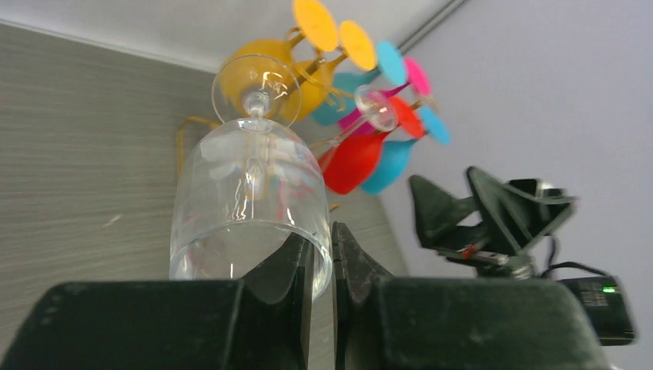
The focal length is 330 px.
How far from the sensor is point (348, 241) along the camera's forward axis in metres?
0.113

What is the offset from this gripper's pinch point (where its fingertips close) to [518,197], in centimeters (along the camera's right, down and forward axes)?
(17.9, -0.8, 15.3)

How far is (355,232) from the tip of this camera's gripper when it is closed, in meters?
0.692

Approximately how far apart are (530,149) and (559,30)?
9.87 inches

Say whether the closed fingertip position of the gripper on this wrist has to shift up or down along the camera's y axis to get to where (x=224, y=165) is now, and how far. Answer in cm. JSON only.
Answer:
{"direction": "up", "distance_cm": 2.7}

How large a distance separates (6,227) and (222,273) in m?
0.442

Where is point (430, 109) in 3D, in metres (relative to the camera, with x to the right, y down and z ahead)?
(0.178, -0.130, 0.570)

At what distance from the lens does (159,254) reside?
50.4 centimetres

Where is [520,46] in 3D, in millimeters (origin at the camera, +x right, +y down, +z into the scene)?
(434, -312, 737)

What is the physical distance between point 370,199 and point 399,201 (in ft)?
0.274

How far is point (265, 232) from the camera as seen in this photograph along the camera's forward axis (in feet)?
0.392

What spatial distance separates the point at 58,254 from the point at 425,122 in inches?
21.50

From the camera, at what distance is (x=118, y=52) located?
2.002 feet

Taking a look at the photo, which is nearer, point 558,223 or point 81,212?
point 558,223

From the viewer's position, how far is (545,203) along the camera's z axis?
30.3 cm

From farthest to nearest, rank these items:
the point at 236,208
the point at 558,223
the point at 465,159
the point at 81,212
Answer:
the point at 465,159 > the point at 81,212 > the point at 558,223 > the point at 236,208

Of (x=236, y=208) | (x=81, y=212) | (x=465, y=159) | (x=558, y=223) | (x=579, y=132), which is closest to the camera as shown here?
(x=236, y=208)

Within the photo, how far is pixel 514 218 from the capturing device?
0.292 meters

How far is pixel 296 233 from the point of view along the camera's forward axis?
0.122 m

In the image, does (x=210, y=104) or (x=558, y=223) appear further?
(x=210, y=104)

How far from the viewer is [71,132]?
496 mm

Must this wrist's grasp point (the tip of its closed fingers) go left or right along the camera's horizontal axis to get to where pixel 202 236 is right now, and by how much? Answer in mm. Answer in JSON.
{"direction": "left", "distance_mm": 42}

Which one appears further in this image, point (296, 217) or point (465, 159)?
point (465, 159)

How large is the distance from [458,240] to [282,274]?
302mm

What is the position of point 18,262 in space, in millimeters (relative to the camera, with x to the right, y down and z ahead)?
(-369, 92, 395)

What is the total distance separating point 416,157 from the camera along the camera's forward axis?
909mm

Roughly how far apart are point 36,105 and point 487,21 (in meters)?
0.904
